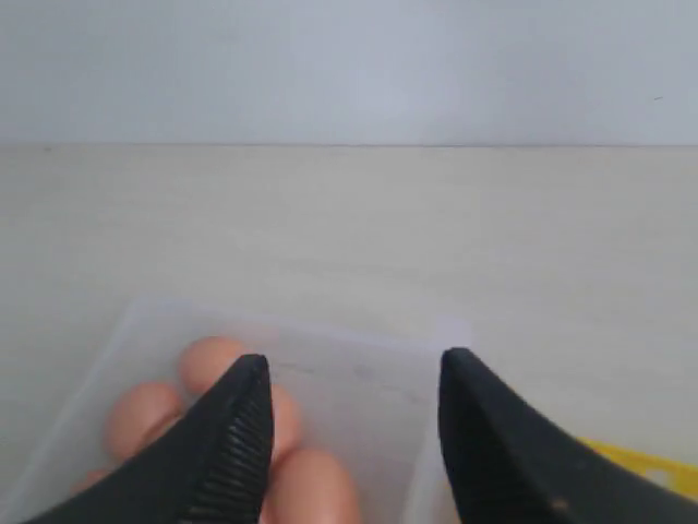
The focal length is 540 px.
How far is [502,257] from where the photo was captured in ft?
1.284

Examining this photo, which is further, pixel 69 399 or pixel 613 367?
pixel 69 399

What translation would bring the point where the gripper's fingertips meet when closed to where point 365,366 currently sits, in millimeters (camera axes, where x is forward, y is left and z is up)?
(248, -11, -52)

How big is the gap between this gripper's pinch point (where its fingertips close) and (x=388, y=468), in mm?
221

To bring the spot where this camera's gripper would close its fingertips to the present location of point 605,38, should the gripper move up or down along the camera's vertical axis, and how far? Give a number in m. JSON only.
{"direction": "up", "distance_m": 0.168}

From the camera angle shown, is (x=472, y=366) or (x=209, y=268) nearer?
(x=472, y=366)

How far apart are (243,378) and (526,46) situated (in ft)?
1.179

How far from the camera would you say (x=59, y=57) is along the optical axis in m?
0.616

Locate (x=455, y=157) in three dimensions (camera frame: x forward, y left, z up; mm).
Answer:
(480, -96, 74)

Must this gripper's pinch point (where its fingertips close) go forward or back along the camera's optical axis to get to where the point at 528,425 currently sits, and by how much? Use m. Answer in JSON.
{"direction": "back", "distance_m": 0.036}

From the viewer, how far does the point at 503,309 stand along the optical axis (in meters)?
0.363

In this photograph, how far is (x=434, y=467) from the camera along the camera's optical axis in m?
0.308

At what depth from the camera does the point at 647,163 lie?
40.4cm

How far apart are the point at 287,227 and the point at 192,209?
131 millimetres

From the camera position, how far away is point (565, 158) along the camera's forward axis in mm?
435

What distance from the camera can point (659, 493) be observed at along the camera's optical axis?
2.56 inches

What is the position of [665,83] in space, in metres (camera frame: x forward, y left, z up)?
(0.370, -0.217, 0.107)

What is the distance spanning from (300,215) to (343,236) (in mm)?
59

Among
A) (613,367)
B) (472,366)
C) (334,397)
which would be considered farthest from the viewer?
(334,397)

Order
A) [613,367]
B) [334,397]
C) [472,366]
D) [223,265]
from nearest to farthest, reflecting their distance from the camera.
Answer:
[472,366] < [613,367] < [334,397] < [223,265]

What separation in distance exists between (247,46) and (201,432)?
46.6 centimetres

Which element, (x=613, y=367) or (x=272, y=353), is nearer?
(x=613, y=367)

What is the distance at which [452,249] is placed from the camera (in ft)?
1.351

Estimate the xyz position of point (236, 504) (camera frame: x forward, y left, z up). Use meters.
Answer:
(0.098, 0.020, -0.048)

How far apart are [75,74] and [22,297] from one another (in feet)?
0.856

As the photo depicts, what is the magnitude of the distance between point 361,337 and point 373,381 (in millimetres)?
37

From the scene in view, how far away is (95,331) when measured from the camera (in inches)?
19.45
